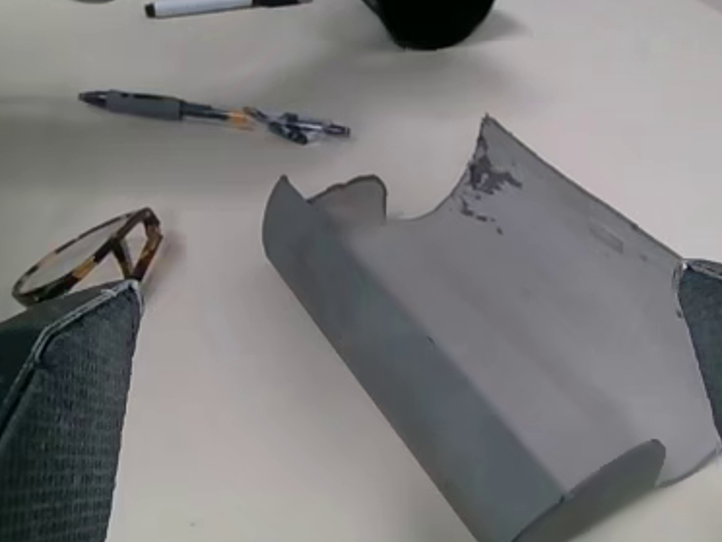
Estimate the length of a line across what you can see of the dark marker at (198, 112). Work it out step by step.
Real size ≈ 13.6 cm
Edge pixels: (82, 93), (349, 137)
Apparent size = √((349 − 82)² + (137 − 93)²) = 271 px
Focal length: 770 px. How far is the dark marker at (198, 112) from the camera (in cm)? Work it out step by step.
Distance from the camera = focal length × real size ÷ apparent size = 770 × 13.6 ÷ 271 = 38.6 cm
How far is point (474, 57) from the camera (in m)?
0.461
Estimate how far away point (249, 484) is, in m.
0.220
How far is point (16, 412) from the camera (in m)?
0.066
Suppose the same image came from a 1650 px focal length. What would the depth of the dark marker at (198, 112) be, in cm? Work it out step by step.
Distance from the camera = focal length × real size ÷ apparent size = 1650 × 13.6 ÷ 271 = 82.8 cm
